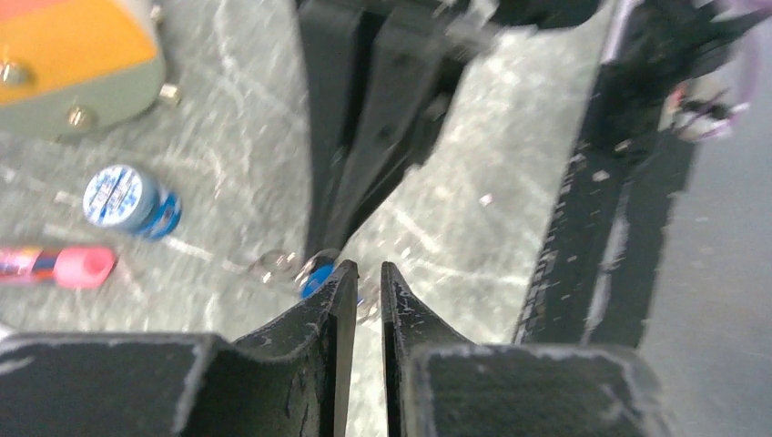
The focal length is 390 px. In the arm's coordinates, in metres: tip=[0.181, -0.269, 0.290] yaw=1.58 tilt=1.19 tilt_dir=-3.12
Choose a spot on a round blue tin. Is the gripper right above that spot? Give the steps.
Round blue tin: at (132, 205)
Spot straight below the gripper: (390, 315)
Offset right in the image ~ -0.249 m
Offset up in the image ~ 0.098 m
Image right, in the arm's axes = (cos(yaw), sin(yaw)) = (cos(1.58), sin(1.58)) = (-0.009, 1.000)
Image up, in the arm's axes = (-sin(yaw), cos(yaw)) = (-1.000, -0.009)
Move = offset right * image right + offset up * image up = -0.249 * (-0.009, 1.000) + 0.098 * (-1.000, -0.009) = (-0.096, -0.250) m
New position = tip + move = (0.181, -0.269) + (-0.096, -0.250) = (0.085, -0.519) m
Distance to move = sqrt((-0.096)**2 + (-0.250)**2) = 0.268 m
Lined up (within 0.02 m)? 0.268 >= 0.02, so no
